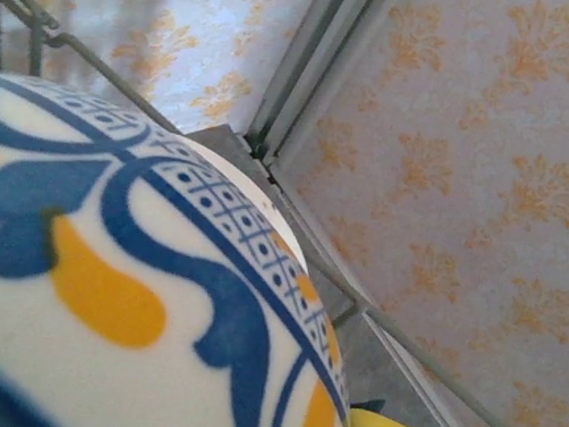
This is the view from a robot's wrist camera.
How far do you reckon the blue-and-yellow bowl seen at [95, 266] is from the spot at [321, 345] (mm)?
32
How much distance separates the camera from the blue-and-yellow bowl seen at [95, 266] (mm)?
50
Distance, the spot at [561, 209] to the spot at [534, 251] (mm)?
39
distance from the spot at [392, 302] to the spot at [285, 320] (mm)?
431
Estimate the distance that separates the spot at [263, 372] and the spot at [379, 271]. I need it in mm.
432
From the camera's point of view, how much farther is the spot at [392, 302] than the spot at [263, 372] (mm)?
421
Which is the more distant of the spot at [321, 345] and the spot at [561, 209]?
spot at [561, 209]
